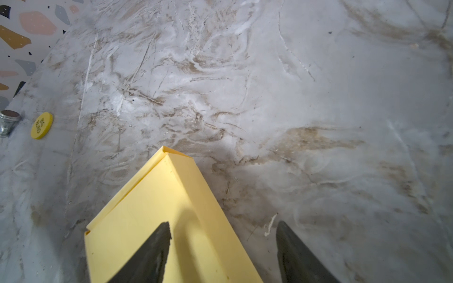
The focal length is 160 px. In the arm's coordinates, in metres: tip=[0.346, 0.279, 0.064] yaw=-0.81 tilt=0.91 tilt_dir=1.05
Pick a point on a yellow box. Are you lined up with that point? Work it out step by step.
Yellow box: pixel (167, 193)
Where the gripper would land if it went straight down: (240, 223)
Error right in the picture ≈ -0.039 m
Error up in the picture ≈ 0.021 m
Picture right, in the arm's axes = (cos(yaw), sin(yaw)) = (cos(-0.81), sin(-0.81)) = (0.689, -0.724)
Picture up, in the arm's axes = (-sin(yaw), cos(yaw)) = (0.724, 0.689)
Move = error right × picture right + error up × picture up = -0.039 × (0.689, -0.724) + 0.021 × (0.724, 0.689) = (-0.012, 0.043) m
Goal = tip + move = (0.346, 0.279) + (-0.012, 0.043) = (0.334, 0.322) m
Distance to move = √((-0.012)² + 0.043²) = 0.045 m
Lined up (within 0.02 m)? 0.045 ≥ 0.02, so no
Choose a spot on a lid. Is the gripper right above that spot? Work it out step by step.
Lid: pixel (43, 123)
Where the gripper would land if it went straight down: (240, 223)
Error right in the picture ≈ -0.362 m
Error up in the picture ≈ 0.151 m
Picture right, in the arm's axes = (cos(yaw), sin(yaw)) = (cos(-0.81), sin(-0.81)) = (0.689, -0.724)
Picture up, in the arm's axes = (-sin(yaw), cos(yaw)) = (0.724, 0.689)
Move = error right × picture right + error up × picture up = -0.362 × (0.689, -0.724) + 0.151 × (0.724, 0.689) = (-0.140, 0.366) m
Goal = tip + move = (0.346, 0.279) + (-0.140, 0.366) = (0.206, 0.645) m
Distance to move = √((-0.140)² + 0.366²) = 0.392 m
Lined up (within 0.02 m)? 0.392 ≥ 0.02, so no
